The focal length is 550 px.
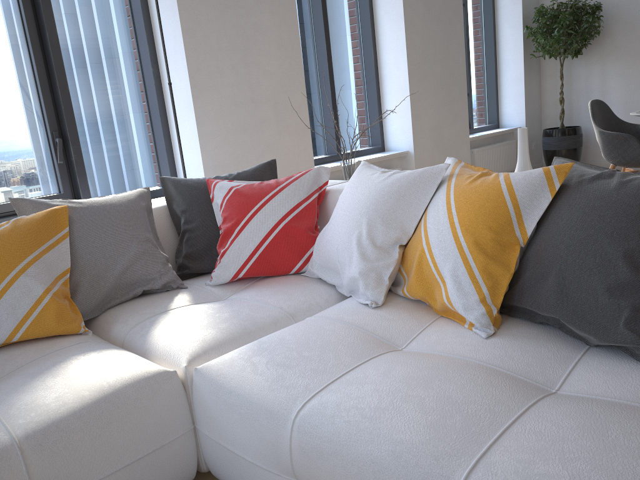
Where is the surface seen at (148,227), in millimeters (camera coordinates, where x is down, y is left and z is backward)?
(-51, 680, -2198)

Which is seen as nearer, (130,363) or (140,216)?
(130,363)

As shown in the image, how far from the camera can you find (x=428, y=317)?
63.3 inches

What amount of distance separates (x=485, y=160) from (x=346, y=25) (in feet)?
7.33

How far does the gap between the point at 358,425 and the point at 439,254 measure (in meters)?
0.62

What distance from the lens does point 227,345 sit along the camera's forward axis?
163cm

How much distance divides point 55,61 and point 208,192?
1613 mm

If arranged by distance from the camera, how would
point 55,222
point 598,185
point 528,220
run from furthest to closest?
point 55,222 > point 528,220 > point 598,185

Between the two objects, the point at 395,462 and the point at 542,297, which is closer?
the point at 395,462

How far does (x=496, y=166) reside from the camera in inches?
252

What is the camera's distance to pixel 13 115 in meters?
3.23

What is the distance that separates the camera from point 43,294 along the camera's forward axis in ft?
5.78

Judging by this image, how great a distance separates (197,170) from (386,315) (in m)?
2.37

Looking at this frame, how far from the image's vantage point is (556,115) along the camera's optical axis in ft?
22.6

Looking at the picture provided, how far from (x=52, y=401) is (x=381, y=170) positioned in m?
1.29

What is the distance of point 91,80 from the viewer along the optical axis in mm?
3523

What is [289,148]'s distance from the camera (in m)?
4.12

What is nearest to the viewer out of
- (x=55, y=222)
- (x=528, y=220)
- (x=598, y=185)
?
(x=598, y=185)

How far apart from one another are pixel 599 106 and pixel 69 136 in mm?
4006

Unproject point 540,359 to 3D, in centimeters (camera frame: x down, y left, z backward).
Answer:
(28, -51, -129)

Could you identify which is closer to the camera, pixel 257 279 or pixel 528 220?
pixel 528 220

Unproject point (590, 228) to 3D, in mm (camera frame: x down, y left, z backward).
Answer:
(-27, -642, -1313)

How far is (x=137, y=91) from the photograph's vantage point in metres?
3.74
